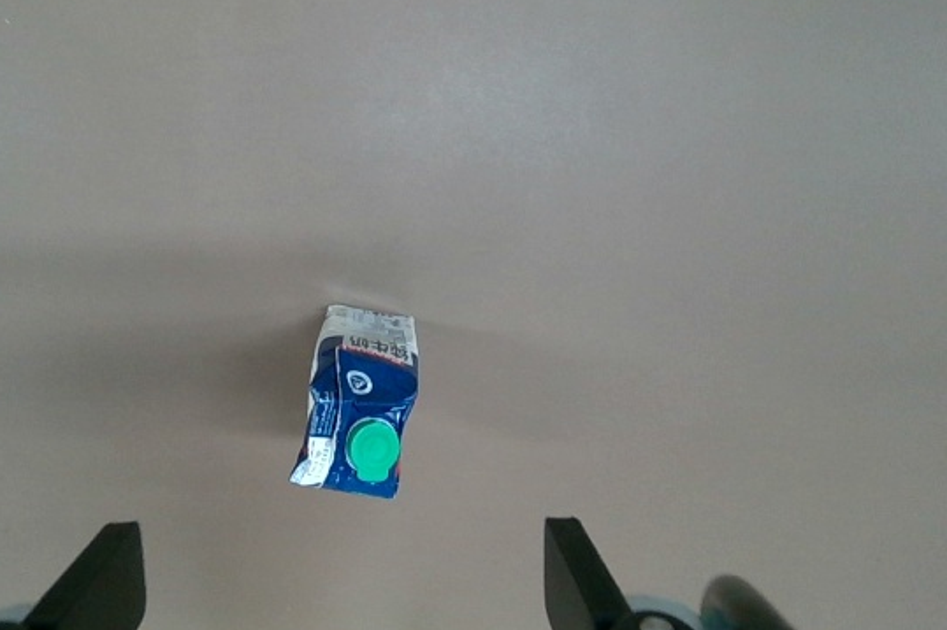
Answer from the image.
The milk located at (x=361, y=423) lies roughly 0.250 m from the fingertips.
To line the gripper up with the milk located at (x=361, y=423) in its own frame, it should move 0.004 m to the left and 0.054 m down.
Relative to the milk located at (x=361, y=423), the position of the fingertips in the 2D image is lower.
